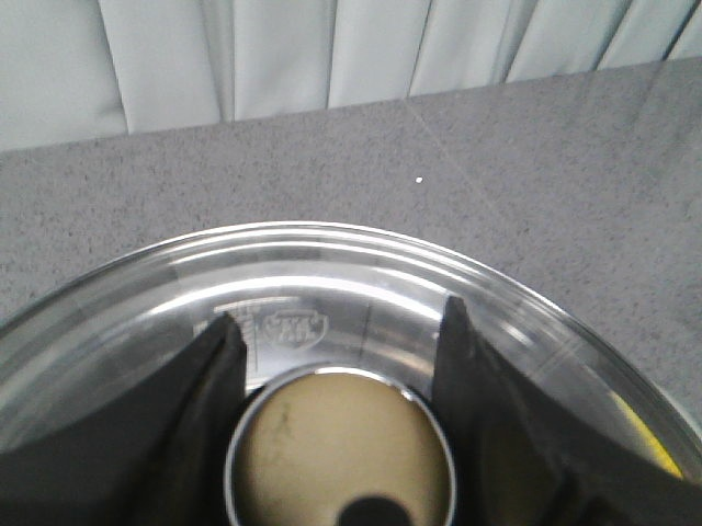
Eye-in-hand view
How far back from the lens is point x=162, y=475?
Its depth is about 7.4 centimeters.
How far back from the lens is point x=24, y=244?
Its depth is about 38.2 centimeters.
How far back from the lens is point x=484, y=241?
Its depth is about 43.5 centimeters.
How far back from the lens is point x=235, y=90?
Its depth is about 49.0 centimeters.
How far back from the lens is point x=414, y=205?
Its depth is about 45.7 centimeters.
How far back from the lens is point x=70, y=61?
Its depth is about 41.3 centimeters.
